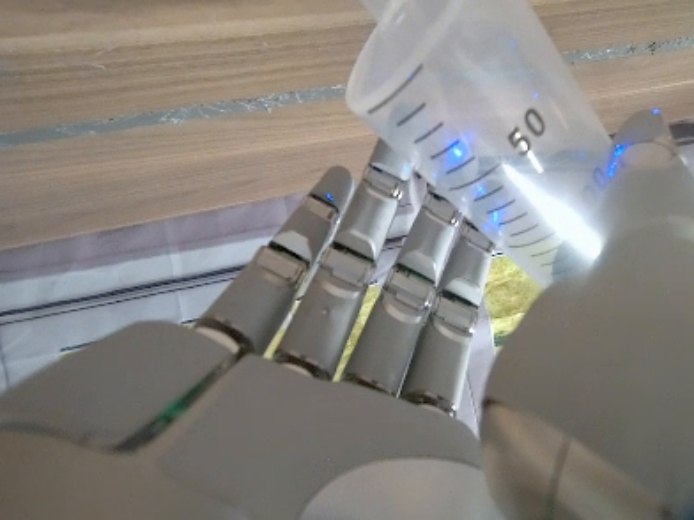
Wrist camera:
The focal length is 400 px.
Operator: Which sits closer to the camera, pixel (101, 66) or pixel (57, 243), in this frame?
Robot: pixel (101, 66)
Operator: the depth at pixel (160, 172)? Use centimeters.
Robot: 39.9
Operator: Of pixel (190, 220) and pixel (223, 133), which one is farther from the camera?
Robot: pixel (190, 220)
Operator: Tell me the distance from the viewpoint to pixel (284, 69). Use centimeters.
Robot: 27.3
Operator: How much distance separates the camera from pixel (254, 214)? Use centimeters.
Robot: 55.6
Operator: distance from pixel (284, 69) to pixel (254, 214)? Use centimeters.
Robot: 30.0
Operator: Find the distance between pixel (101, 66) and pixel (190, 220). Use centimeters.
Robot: 31.9
